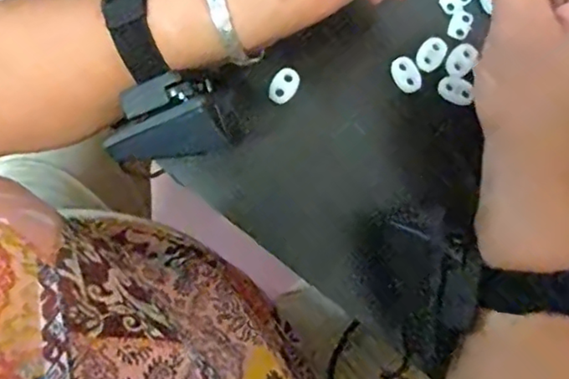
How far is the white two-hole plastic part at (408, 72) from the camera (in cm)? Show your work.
Edges: (396, 58), (416, 91)
Actual span: about 2.4 cm
Span in pixels = sqrt((416 - 396)^2 + (91 - 58)^2) = 39 px
Focal length: about 580 px
Depth = focal length * actual span / span in pixels = 580 * 2.4 / 39 = 35.7 cm
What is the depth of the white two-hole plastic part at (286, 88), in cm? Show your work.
Edges: (292, 68), (275, 103)
Actual span: about 2.4 cm
Span in pixels = sqrt((292 - 275)^2 + (103 - 68)^2) = 39 px
Depth = focal length * actual span / span in pixels = 580 * 2.4 / 39 = 35.7 cm
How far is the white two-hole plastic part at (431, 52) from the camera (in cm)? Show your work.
Edges: (441, 38), (421, 70)
Actual span: about 2.3 cm
Span in pixels = sqrt((441 - 421)^2 + (70 - 38)^2) = 38 px
Depth = focal length * actual span / span in pixels = 580 * 2.3 / 38 = 35.1 cm
